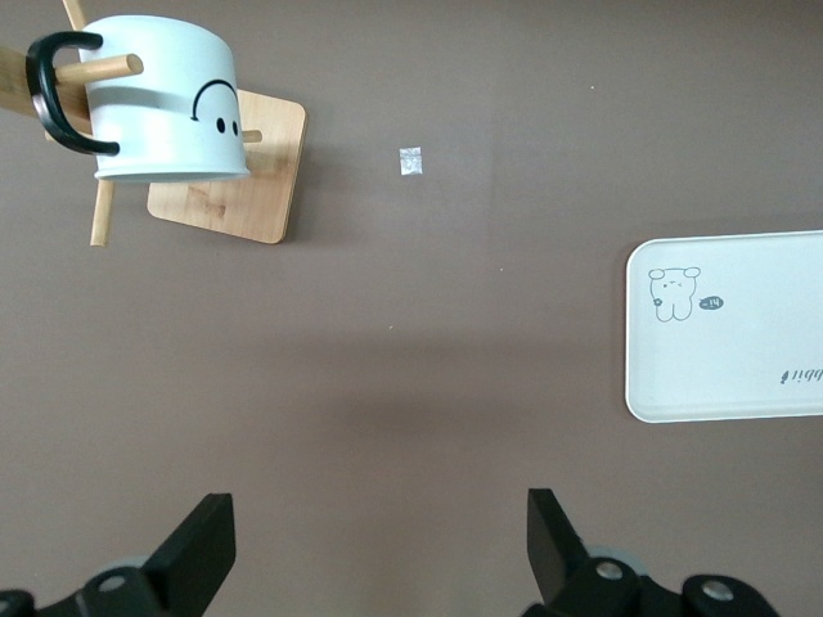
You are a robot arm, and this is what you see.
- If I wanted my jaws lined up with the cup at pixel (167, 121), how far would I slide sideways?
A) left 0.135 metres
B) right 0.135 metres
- A
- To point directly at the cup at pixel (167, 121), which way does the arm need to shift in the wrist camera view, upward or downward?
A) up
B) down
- A
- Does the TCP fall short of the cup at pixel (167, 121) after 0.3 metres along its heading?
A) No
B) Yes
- A
